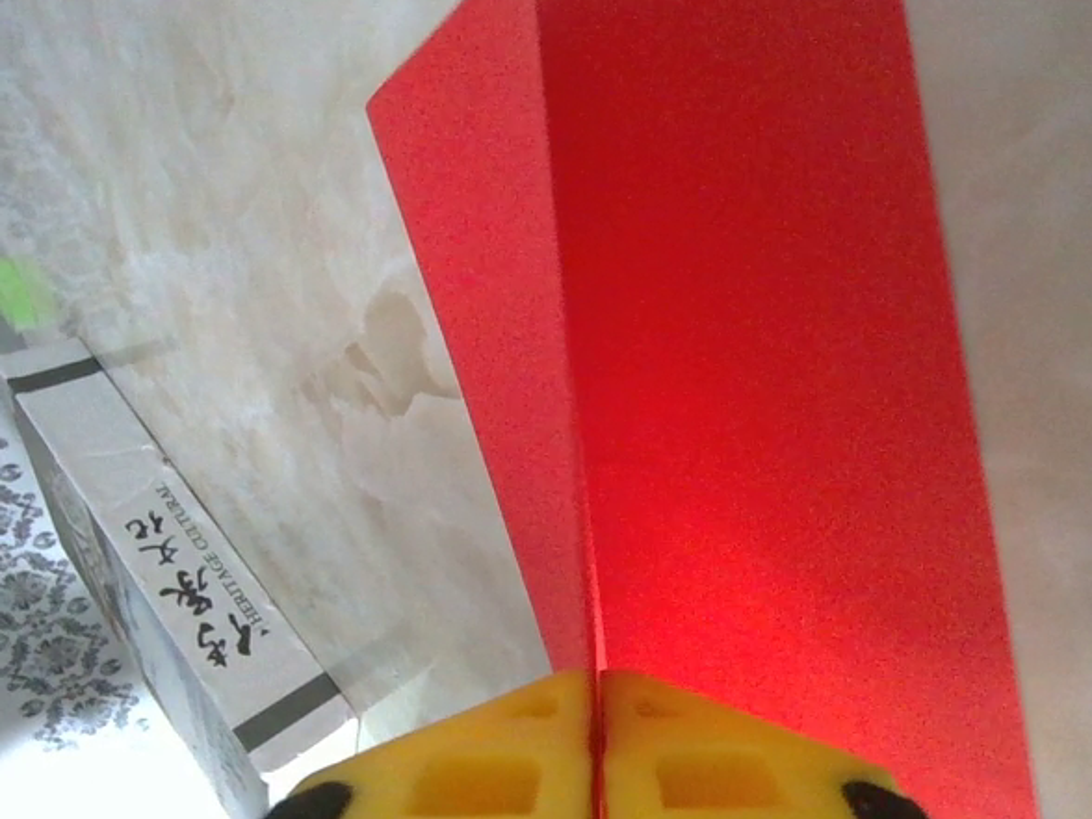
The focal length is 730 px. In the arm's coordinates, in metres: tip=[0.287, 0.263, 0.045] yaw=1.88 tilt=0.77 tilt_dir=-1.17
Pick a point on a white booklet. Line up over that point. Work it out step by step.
White booklet: at (177, 571)
Where the gripper would land: (745, 580)
Gap right in the image: about -0.260 m
Gap up in the image: about -0.134 m
Image right, in the arm's axes = (cos(yaw), sin(yaw)) = (cos(1.88), sin(1.88)) = (-0.304, 0.953)
Image up, in the arm's axes = (-sin(yaw), cos(yaw)) = (-0.953, -0.304)
Move = gap right * image right + gap up * image up = -0.260 * (-0.304, 0.953) + (-0.134) * (-0.953, -0.304) = (0.207, -0.207) m
Goal = tip + move = (0.287, 0.263) + (0.207, -0.207) = (0.494, 0.056) m
Distance to move = sqrt(0.207^2 + (-0.207)^2) = 0.293 m
Lined up to begin with (within 0.02 m)? 0.293 >= 0.02, so no
